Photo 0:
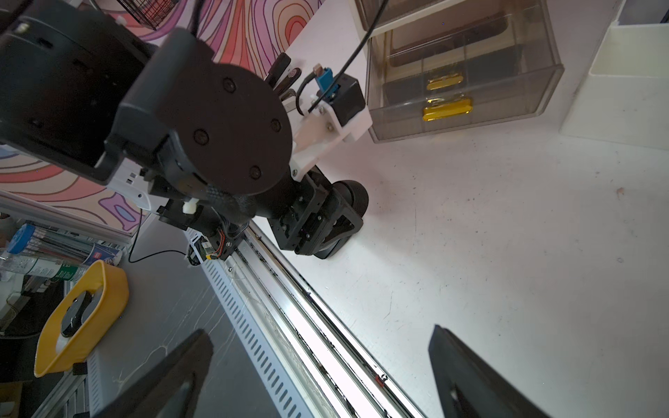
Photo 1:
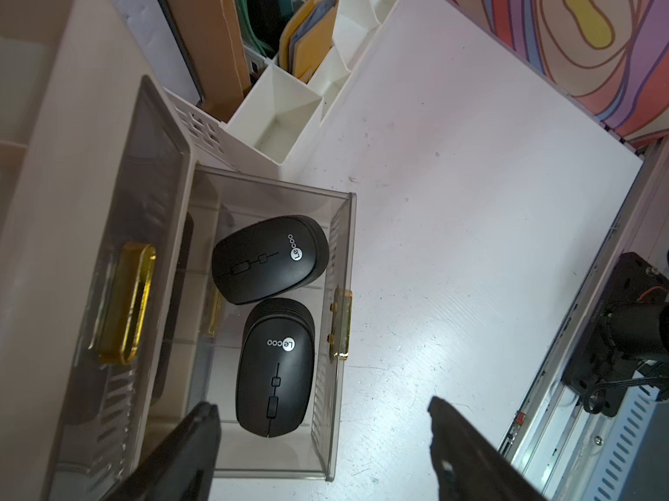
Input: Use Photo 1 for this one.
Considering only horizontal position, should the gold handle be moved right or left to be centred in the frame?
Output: Right.
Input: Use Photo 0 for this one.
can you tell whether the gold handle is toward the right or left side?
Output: Right.
